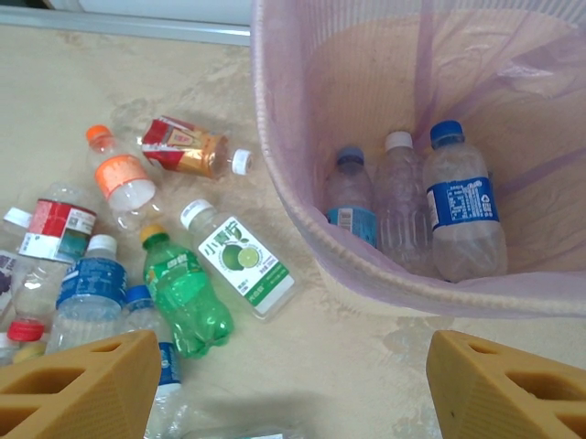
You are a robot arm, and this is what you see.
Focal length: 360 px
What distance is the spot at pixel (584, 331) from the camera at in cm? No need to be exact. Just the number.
37

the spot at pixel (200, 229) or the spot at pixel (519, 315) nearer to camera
spot at pixel (519, 315)

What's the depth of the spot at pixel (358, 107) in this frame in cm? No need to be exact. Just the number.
37

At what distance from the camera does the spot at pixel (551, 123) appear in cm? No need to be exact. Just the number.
31

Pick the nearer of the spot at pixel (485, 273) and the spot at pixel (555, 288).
spot at pixel (555, 288)

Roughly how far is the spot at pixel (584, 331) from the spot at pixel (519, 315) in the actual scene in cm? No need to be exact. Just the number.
36

